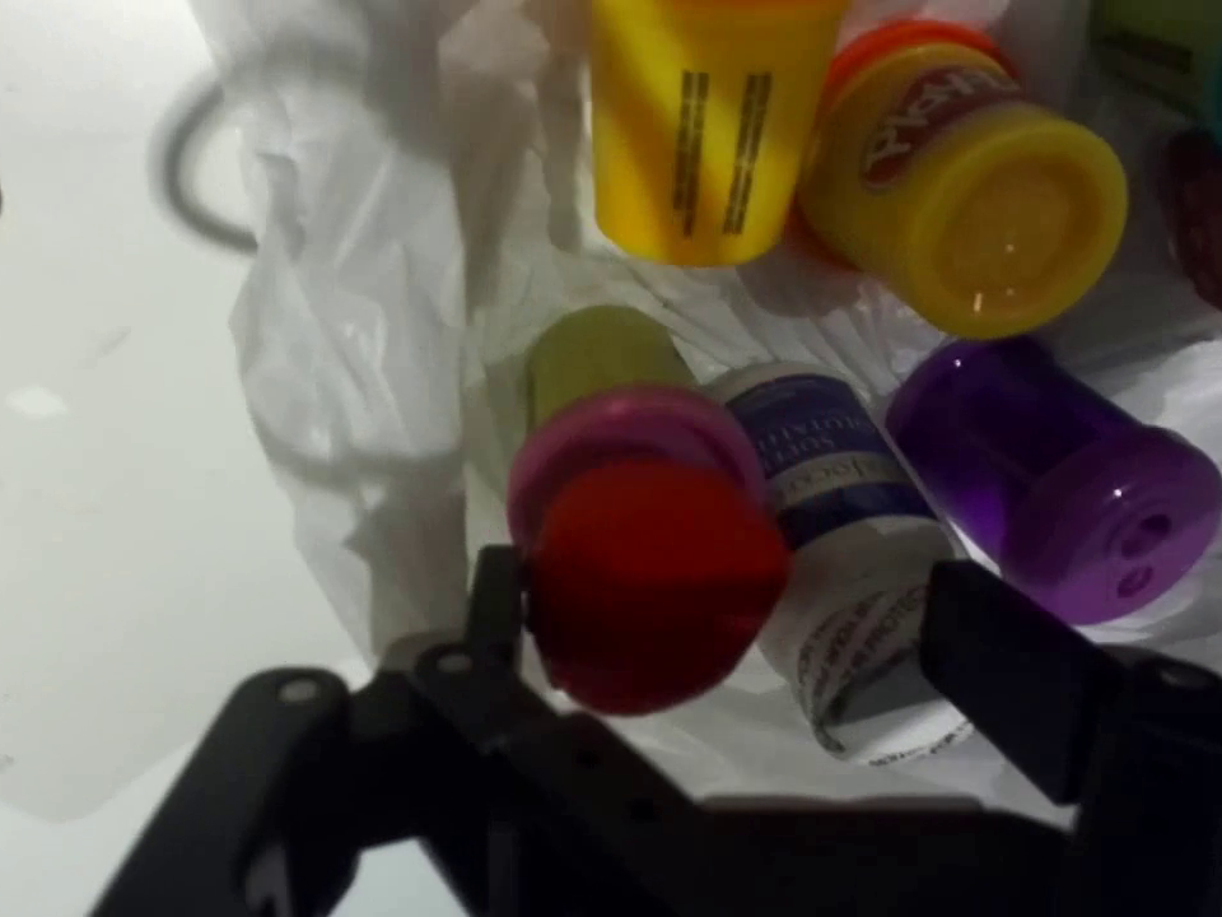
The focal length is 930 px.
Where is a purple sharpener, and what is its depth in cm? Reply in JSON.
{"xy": [1062, 484], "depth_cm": 18.9}
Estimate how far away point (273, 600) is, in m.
0.265
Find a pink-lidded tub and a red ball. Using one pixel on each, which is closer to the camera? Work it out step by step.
Pink-lidded tub: pixel (628, 422), depth ~ 16.4 cm
Red ball: pixel (654, 586), depth ~ 14.3 cm
Comparison: 14.3 < 16.4
Answer: red ball
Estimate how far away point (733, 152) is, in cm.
15.4
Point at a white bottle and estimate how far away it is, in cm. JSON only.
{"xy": [844, 534], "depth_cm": 16.8}
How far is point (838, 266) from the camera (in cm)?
20.8
